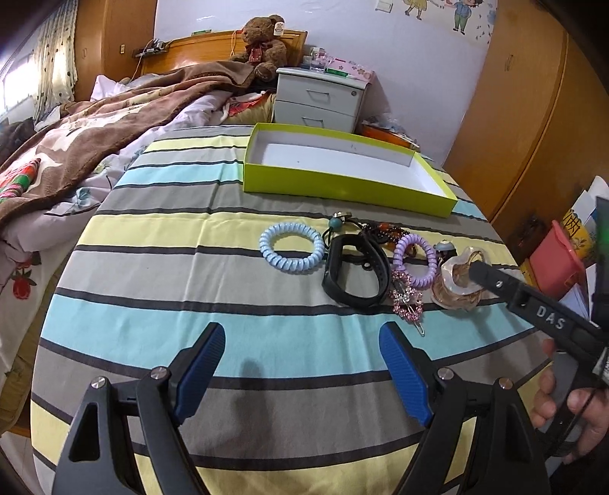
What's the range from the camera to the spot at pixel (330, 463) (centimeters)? 9.8 cm.
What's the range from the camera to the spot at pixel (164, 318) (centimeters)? 14.0 cm.
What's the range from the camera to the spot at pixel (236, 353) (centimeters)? 13.7 cm.
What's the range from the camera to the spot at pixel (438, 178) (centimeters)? 29.9 cm.
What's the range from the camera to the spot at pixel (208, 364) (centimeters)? 9.2 cm.
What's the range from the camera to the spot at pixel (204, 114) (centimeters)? 59.2 cm.
